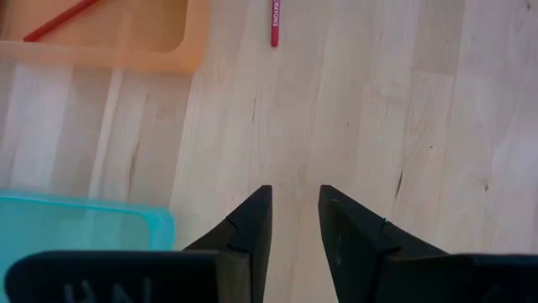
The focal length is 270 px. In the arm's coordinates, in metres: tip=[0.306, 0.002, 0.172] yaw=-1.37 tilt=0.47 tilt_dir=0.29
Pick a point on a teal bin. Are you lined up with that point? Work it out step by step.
Teal bin: at (47, 222)
Going straight down, the gripper lands at: (289, 193)
Error right in the image ≈ -0.270 m
Error up in the image ≈ -0.034 m
Image right, in the arm's axes = (cos(yaw), sin(yaw)) = (cos(-1.37), sin(-1.37)) = (0.199, -0.980)
Image up, in the arm's axes = (-sin(yaw), cos(yaw)) = (0.980, 0.199)
Move = error right · image right + error up · image up = -0.270 · (0.199, -0.980) + (-0.034) · (0.980, 0.199) = (-0.087, 0.258) m
Target = tip + move = (0.306, 0.002) + (-0.087, 0.258) = (0.219, 0.260) m
Distance to move = √((-0.087)² + 0.258²) = 0.272 m
Lined up (within 0.02 m)? 0.272 ≥ 0.02, so no
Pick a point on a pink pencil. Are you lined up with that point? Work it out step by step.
Pink pencil: at (275, 16)
Going straight down, the gripper lands at: (289, 193)
Error right in the image ≈ -0.015 m
Error up in the image ≈ 0.194 m
Image right, in the arm's axes = (cos(yaw), sin(yaw)) = (cos(-1.37), sin(-1.37)) = (0.199, -0.980)
Image up, in the arm's axes = (-sin(yaw), cos(yaw)) = (0.980, 0.199)
Move = error right · image right + error up · image up = -0.015 · (0.199, -0.980) + 0.194 · (0.980, 0.199) = (0.187, 0.053) m
Target = tip + move = (0.306, 0.002) + (0.187, 0.053) = (0.493, 0.055) m
Distance to move = √(0.187² + 0.053²) = 0.194 m
Lined up (within 0.02 m)? 0.194 ≥ 0.02, so no
